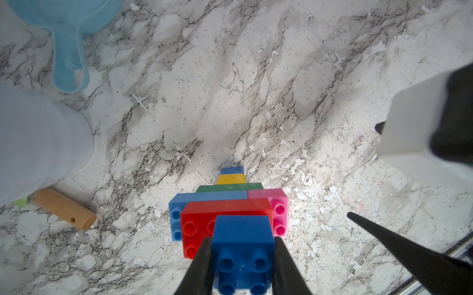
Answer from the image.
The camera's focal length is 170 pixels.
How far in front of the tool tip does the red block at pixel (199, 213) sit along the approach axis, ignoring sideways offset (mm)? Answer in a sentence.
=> I'd say 10 mm.
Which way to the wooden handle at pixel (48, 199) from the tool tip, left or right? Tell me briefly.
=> Left, that's it.
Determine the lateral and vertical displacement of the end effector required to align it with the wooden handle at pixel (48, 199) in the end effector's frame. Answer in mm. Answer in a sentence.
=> Go 259 mm to the left and 69 mm down.
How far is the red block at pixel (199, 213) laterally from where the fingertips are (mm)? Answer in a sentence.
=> I'd say 23 mm to the left.
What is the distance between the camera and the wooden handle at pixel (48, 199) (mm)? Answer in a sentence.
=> Its depth is about 225 mm.
